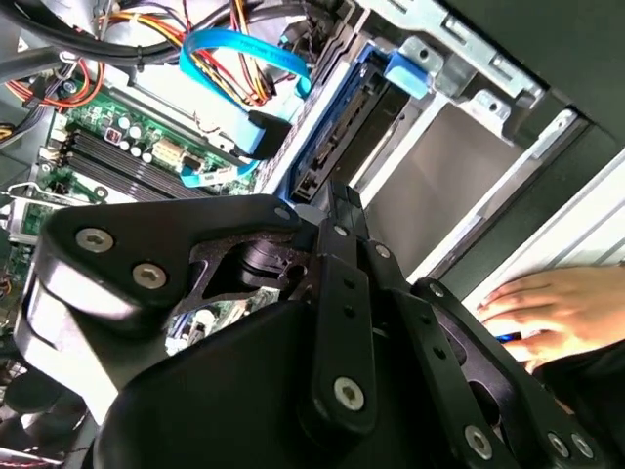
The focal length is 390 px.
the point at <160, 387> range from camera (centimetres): 5.8
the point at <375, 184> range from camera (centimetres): 17.2
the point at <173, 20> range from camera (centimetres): 25.6
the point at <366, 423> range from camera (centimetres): 6.1
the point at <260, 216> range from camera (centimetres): 10.8
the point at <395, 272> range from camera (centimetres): 12.0
